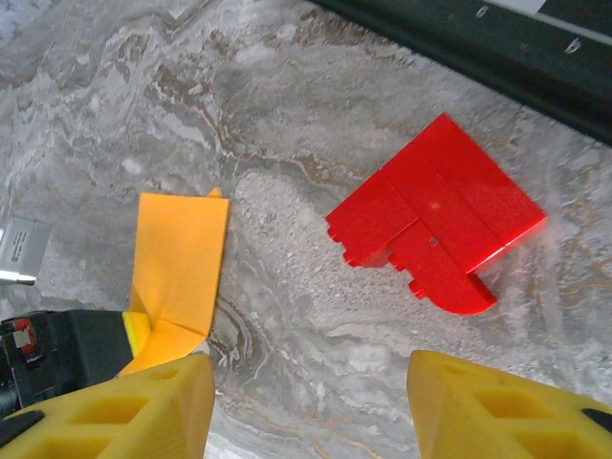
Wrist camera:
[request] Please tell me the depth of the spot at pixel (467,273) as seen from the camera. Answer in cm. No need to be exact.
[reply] 16
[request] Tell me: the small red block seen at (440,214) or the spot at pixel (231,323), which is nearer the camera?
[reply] small red block seen at (440,214)
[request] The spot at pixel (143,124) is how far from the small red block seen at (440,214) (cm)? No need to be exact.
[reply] 29
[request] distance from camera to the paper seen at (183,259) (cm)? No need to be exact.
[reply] 29
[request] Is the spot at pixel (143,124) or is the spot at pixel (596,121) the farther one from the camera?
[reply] spot at pixel (143,124)
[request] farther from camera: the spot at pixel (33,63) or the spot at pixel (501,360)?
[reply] spot at pixel (33,63)
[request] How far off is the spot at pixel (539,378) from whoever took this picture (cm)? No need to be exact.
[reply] 16
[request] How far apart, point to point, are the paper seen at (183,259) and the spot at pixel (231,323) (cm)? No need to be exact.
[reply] 7
